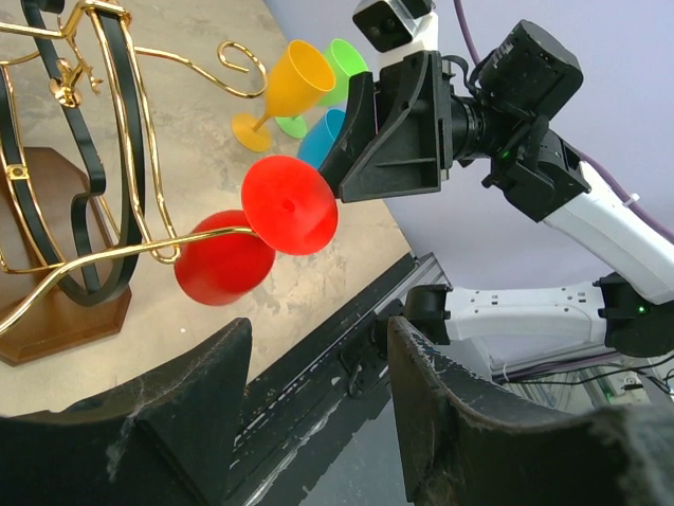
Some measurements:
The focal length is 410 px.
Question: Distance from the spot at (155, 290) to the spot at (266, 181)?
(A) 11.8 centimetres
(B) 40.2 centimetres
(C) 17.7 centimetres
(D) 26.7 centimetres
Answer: (D) 26.7 centimetres

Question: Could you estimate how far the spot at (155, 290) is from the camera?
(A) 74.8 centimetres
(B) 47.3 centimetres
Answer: (B) 47.3 centimetres

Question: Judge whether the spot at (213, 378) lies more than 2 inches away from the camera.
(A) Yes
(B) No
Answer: (A) Yes

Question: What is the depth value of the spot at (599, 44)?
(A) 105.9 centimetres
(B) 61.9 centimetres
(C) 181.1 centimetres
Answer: (B) 61.9 centimetres

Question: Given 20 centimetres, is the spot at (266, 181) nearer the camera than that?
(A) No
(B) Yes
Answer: (A) No

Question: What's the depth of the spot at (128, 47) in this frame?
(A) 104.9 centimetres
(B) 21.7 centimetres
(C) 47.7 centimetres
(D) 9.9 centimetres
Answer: (B) 21.7 centimetres

